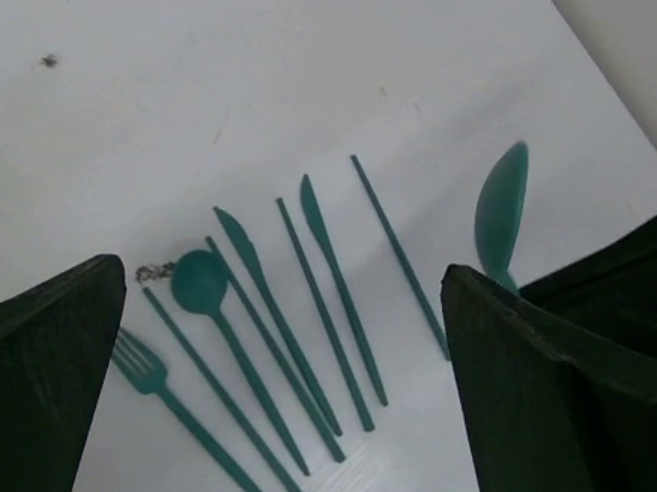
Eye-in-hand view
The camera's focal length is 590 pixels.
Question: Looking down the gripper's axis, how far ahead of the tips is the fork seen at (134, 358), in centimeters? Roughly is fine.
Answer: roughly 8 cm

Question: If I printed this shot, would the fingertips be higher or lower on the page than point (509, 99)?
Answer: lower

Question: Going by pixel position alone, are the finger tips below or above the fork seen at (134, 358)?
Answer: above

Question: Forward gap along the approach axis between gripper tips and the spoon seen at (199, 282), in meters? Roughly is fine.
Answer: roughly 0.14 m

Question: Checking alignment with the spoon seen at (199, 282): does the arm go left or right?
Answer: left

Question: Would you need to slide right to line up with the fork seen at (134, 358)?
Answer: no

